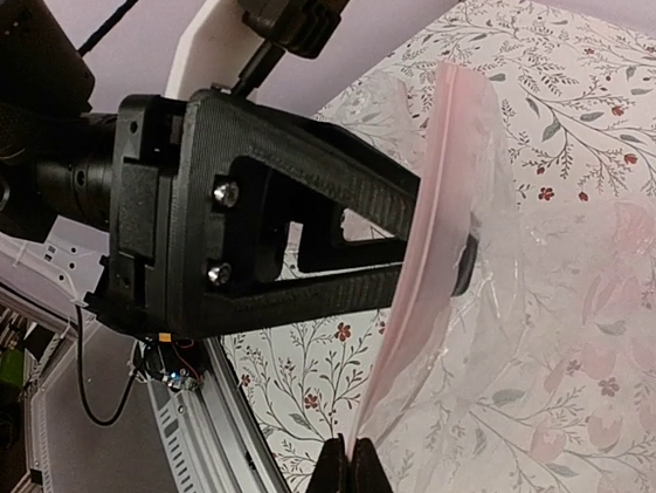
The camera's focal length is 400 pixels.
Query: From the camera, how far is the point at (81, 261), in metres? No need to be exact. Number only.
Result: 0.39
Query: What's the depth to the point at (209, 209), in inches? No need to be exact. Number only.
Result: 4
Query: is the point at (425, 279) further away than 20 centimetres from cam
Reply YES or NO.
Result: NO
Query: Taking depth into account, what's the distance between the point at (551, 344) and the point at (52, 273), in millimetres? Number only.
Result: 498
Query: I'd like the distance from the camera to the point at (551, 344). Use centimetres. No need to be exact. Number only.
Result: 29
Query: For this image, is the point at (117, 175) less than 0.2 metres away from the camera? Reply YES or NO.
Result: YES
